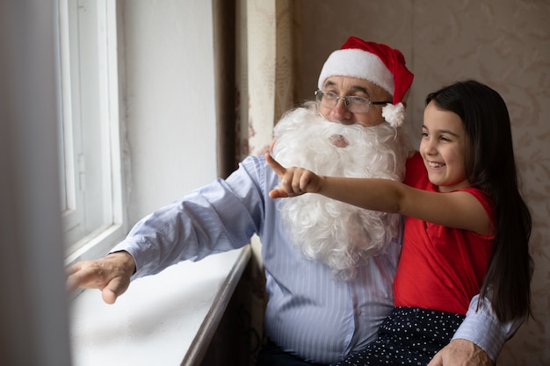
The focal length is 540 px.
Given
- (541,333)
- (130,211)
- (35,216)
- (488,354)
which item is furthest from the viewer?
(541,333)

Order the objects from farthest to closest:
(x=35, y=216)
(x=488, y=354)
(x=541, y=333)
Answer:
(x=541, y=333) → (x=488, y=354) → (x=35, y=216)

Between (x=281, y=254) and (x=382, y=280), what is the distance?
293 mm

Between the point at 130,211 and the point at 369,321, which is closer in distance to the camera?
the point at 369,321

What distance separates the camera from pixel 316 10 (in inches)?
81.8

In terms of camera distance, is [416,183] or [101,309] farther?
[416,183]

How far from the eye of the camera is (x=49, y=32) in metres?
0.53

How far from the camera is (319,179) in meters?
1.07

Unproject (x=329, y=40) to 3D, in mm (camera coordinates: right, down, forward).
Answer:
(213, -553, 2090)

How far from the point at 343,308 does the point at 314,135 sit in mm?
483

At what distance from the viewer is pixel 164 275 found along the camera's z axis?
1520 mm

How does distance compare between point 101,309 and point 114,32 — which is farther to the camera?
point 114,32

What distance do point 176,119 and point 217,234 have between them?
469mm

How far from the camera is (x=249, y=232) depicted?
5.20 ft

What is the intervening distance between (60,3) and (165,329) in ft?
2.78

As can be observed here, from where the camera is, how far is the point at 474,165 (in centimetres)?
127

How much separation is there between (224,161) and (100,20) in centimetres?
57

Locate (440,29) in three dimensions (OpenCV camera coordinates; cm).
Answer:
(63, -59, 206)

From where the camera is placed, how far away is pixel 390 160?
1508mm

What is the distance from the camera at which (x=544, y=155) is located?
211 cm

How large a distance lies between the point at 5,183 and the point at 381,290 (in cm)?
113

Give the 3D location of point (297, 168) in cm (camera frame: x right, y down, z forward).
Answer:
(4, -3, 104)

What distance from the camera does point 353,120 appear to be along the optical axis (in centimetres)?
154
